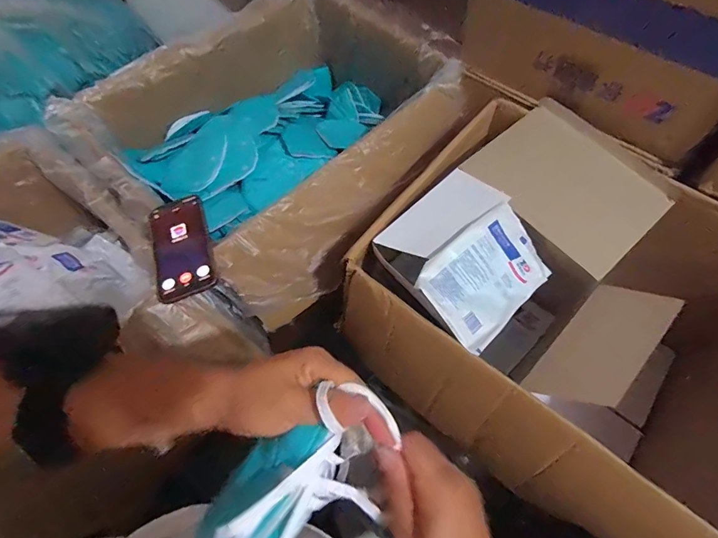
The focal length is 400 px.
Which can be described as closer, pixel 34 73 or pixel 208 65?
pixel 208 65

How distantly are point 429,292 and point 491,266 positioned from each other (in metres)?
0.109

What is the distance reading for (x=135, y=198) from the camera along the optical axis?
1.990ft

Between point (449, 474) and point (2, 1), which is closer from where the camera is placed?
point (449, 474)

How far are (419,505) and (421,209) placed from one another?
0.402 meters

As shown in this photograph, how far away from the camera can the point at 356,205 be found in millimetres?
666

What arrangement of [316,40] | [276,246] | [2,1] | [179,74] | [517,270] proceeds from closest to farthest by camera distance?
[517,270] < [276,246] < [179,74] < [316,40] < [2,1]

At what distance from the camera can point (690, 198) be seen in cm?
56.2

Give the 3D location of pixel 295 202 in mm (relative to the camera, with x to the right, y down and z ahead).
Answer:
(-95, -102, 606)

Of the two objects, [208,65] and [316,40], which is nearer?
[208,65]

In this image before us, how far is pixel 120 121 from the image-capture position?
791 mm

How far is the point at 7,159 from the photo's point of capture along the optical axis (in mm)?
662

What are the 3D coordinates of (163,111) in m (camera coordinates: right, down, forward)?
(-0.406, -0.332, 0.848)

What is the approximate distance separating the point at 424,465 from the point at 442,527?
3.6 cm

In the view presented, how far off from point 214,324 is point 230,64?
0.619 m

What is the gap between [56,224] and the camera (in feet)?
2.605

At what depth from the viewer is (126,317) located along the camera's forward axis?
523 millimetres

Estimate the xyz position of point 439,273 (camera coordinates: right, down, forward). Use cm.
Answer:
(10.5, 0.6, 50.1)

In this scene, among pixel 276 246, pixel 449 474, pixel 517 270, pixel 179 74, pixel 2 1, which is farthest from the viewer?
pixel 2 1

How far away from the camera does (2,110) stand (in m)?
1.156

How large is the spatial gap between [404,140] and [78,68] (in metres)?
1.035

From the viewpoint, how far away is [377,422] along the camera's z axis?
10.19 inches

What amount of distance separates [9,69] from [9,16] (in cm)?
17.0
